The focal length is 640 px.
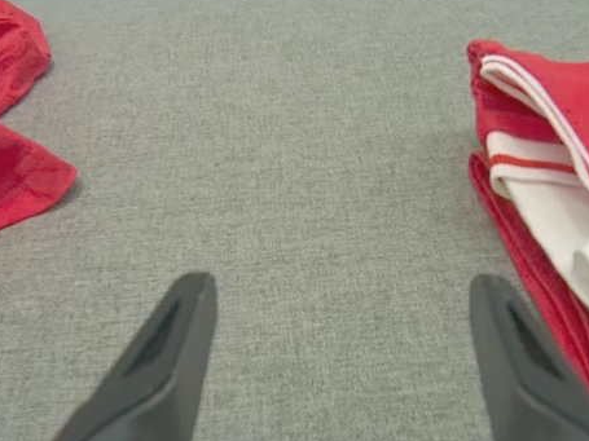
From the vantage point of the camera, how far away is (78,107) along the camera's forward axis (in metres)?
0.271

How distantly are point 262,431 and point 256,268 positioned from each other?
0.055m

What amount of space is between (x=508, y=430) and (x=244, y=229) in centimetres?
13.5

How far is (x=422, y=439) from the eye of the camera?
152 millimetres

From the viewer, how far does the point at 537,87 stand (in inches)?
7.29

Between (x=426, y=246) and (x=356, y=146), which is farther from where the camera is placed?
(x=356, y=146)

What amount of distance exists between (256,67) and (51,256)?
131 millimetres

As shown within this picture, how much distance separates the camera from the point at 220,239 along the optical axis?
0.671 ft

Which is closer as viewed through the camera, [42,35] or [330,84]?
[330,84]

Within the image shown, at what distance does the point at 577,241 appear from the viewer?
16.8 cm

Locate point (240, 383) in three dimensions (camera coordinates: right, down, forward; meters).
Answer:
(-0.014, 0.044, 0.167)

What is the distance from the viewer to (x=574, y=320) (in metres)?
0.164

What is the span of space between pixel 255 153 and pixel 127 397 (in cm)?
16.7

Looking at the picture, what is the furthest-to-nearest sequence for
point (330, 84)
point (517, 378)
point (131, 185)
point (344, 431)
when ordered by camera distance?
1. point (330, 84)
2. point (131, 185)
3. point (344, 431)
4. point (517, 378)

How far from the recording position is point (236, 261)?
0.197m

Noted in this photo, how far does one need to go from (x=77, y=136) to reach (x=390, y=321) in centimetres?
14.9

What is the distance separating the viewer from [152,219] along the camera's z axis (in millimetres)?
214

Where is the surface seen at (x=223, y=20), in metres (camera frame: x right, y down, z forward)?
(-0.036, -0.105, 0.340)

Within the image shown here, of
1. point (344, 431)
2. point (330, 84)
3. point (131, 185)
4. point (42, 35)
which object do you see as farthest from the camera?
point (42, 35)

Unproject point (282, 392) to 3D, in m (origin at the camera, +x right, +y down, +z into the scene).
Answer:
(-0.003, 0.045, 0.164)

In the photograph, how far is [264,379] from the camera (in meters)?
0.167
